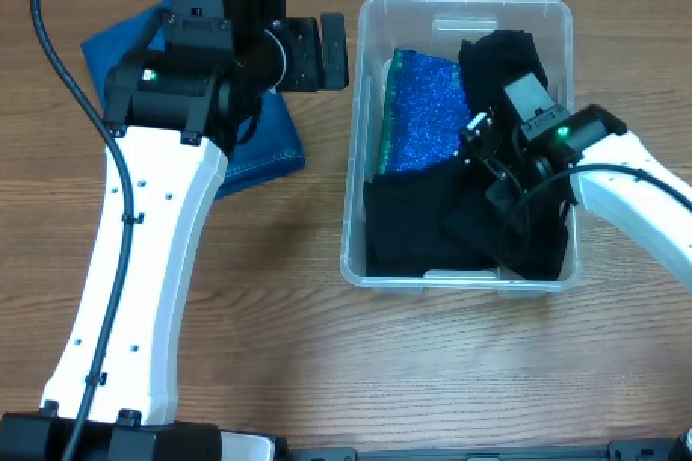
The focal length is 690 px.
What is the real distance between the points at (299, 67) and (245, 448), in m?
0.345
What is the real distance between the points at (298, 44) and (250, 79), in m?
0.131
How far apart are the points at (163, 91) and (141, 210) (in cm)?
7.9
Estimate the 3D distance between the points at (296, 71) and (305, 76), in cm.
0.9
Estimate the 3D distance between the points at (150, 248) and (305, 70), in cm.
25.2
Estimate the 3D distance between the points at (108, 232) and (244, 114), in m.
0.120
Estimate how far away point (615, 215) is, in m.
0.570
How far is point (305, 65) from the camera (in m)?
0.616
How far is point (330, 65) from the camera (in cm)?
63.4
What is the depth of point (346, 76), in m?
0.636
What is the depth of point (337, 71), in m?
0.635
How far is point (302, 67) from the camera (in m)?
0.616
